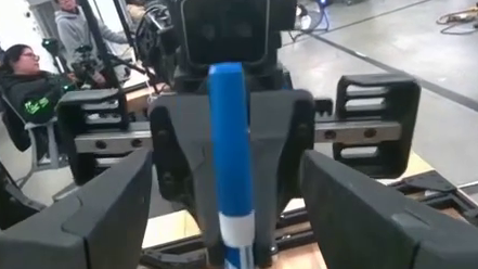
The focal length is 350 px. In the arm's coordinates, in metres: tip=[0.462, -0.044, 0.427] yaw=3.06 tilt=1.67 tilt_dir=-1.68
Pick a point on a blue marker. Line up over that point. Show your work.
Blue marker: at (229, 124)
Where the gripper would land: (228, 170)
Offset right in the picture ≈ 0.005 m
Offset up in the picture ≈ 0.000 m
Picture right, in the arm's axes = (cos(yaw), sin(yaw)) = (cos(3.06), sin(3.06)) = (-0.997, 0.082)
Picture up, in the arm's axes = (-sin(yaw), cos(yaw)) = (-0.082, -0.997)
Move = offset right * picture right + offset up * picture up = 0.005 * (-0.997, 0.082) + 0.000 * (-0.082, -0.997) = (-0.005, 0.000) m
Target = tip + move = (0.462, -0.044) + (-0.005, 0.000) = (0.457, -0.044) m
Distance to move = sqrt((-0.005)^2 + 0.000^2) = 0.005 m
Lined up before the move (within 0.02 m)? 0.005 < 0.02, so yes
